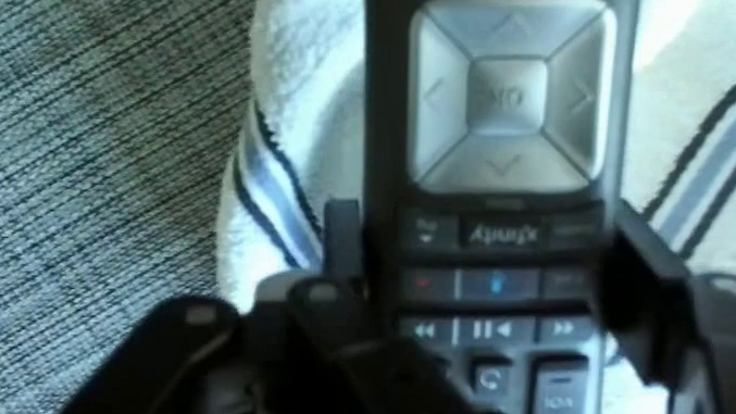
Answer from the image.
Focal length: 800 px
(1) Estimate the distance between the camera and point (437,163). Measure in inches.
Solution: 5.4
(2) Estimate depth: point (124,210). Measure in inches.
Solution: 10.1
(3) Which object lies further away from the lens, point (229,111) or point (541,272)?
Solution: point (229,111)
(4) How much distance lies between point (714,278) and point (572,210), point to point in inches?
Solution: 1.0
(5) Between point (124,210) and point (229,111), how far is it in inches?
Solution: 1.9
(6) What is the true 3D distance from point (437,163) to point (532,218) in inches?
Solution: 0.8
(7) Could you estimate how far point (572,210) is from the camera in inches?
Solution: 5.6
(8) Quick one: depth of point (714,278) in inches?
Solution: 5.2
